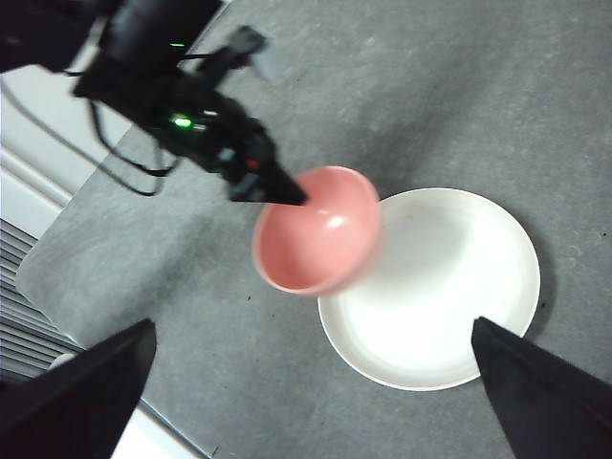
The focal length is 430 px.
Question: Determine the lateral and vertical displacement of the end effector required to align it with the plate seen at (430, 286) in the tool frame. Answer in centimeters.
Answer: Right 11.0 centimeters, then down 12.7 centimeters.

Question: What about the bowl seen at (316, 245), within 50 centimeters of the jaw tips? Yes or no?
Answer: Yes.

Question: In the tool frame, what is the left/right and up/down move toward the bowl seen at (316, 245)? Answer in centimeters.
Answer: Right 0.2 centimeters, then down 10.1 centimeters.

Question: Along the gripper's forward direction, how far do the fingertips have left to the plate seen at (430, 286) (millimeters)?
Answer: 256 millimeters.

